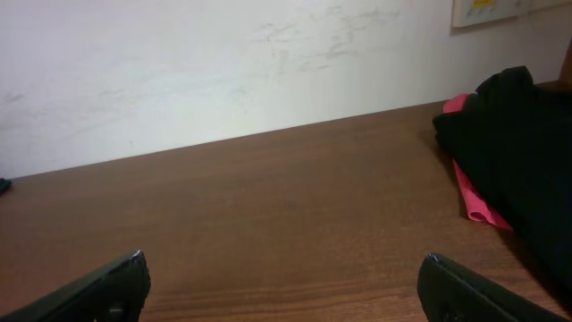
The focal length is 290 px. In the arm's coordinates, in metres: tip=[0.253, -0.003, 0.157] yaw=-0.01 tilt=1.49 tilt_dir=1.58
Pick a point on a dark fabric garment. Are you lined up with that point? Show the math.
Dark fabric garment: at (505, 138)
Going straight down, the gripper lands: below the image
Error right in the image ≈ 0.263 m
Error up in the image ≈ 0.273 m
Image right, in the arm's axes = (cos(yaw), sin(yaw)) = (cos(-0.01), sin(-0.01)) = (1.000, -0.010)
Image up, in the arm's axes = (-sin(yaw), cos(yaw)) = (0.010, 1.000)
Move = error right × image right + error up × image up = 0.263 × (1.000, -0.010) + 0.273 × (0.010, 1.000) = (0.266, 0.270) m
New position = tip + move = (0.253, -0.003) + (0.266, 0.270) = (0.519, 0.267) m
Distance to move = √(0.266² + 0.270²) = 0.379 m
Lined up (within 0.02 m)? 0.379 ≥ 0.02, so no
